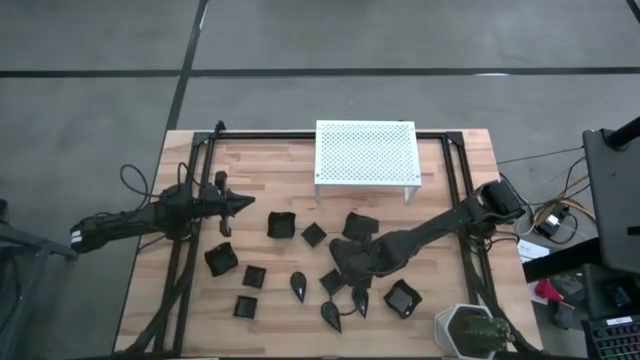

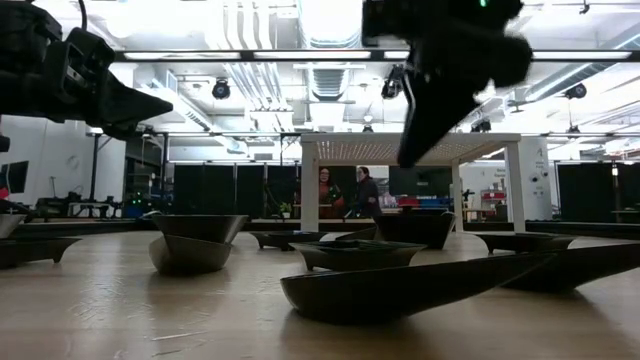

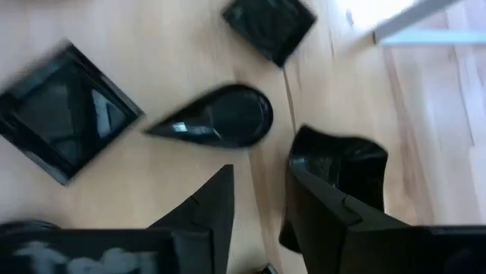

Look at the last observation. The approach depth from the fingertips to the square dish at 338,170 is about 8 centimeters.
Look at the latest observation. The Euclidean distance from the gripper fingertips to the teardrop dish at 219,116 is 8 centimeters.
